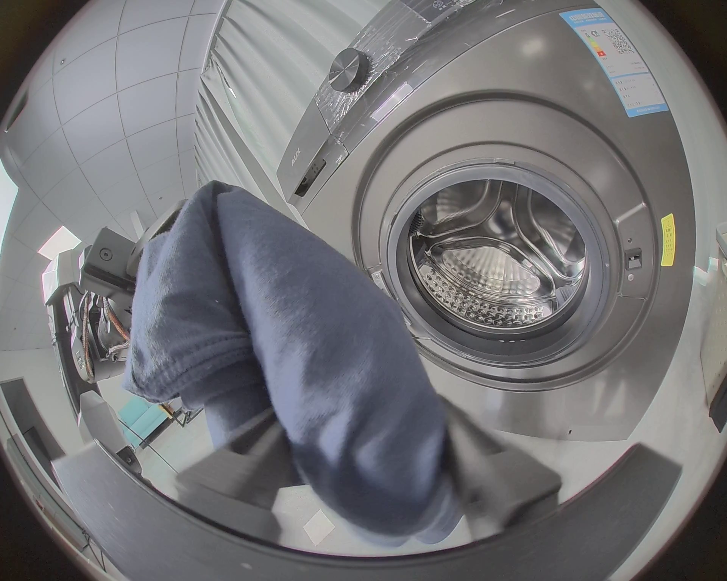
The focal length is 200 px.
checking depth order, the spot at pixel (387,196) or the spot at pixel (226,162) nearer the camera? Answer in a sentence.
The spot at pixel (387,196) is nearer.

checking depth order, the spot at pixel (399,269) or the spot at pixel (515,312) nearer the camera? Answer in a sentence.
The spot at pixel (399,269) is nearer.

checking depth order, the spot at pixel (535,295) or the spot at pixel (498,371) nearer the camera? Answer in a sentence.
The spot at pixel (498,371) is nearer.

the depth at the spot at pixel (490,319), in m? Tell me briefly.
Estimated at 0.398 metres.

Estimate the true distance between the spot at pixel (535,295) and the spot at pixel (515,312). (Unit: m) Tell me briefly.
Roughly 0.085 metres in a straight line.

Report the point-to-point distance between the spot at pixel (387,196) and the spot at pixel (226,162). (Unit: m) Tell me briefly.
Best guess: 1.850 metres.

